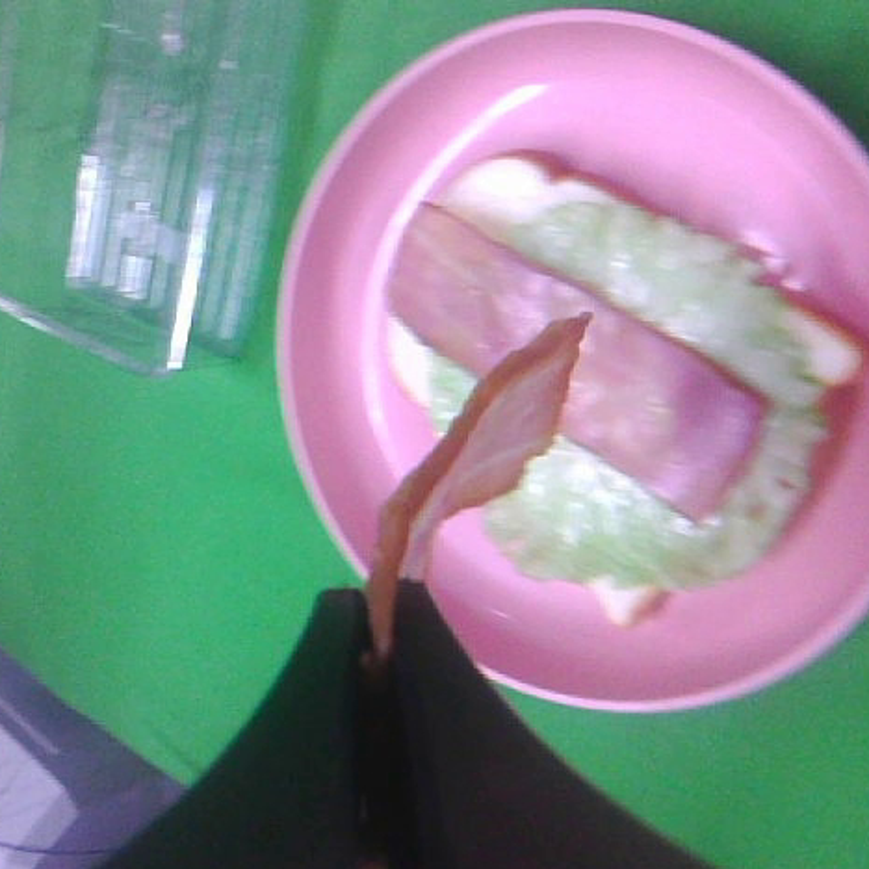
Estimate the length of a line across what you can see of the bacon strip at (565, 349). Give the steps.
True size: about 12.5 cm
Edges: (403, 243), (741, 466)
Size in pixels = sqrt((741 - 403)^2 + (466 - 243)^2) = 405 px
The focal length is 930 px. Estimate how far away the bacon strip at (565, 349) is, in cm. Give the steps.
Distance from the camera = focal length * true size / size in pixels = 930 * 12.5 / 405 = 28.7 cm
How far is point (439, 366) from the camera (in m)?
0.309
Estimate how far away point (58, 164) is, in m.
0.454
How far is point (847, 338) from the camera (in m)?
0.247
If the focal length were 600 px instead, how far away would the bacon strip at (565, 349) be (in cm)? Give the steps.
Distance from the camera = focal length * true size / size in pixels = 600 * 12.5 / 405 = 18.5 cm
